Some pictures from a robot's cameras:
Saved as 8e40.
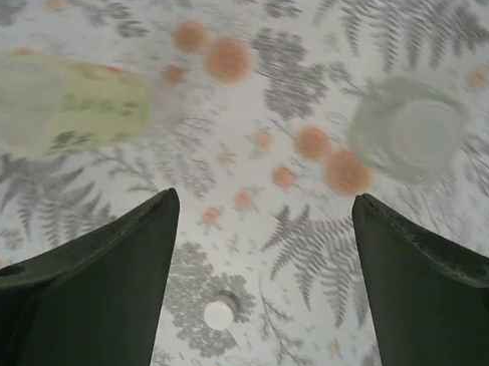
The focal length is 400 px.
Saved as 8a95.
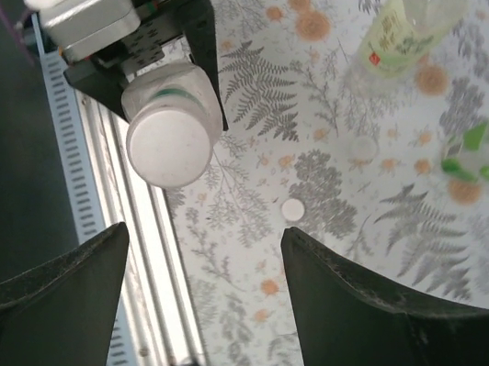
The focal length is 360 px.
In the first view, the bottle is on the left.
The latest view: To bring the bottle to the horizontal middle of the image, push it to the left.
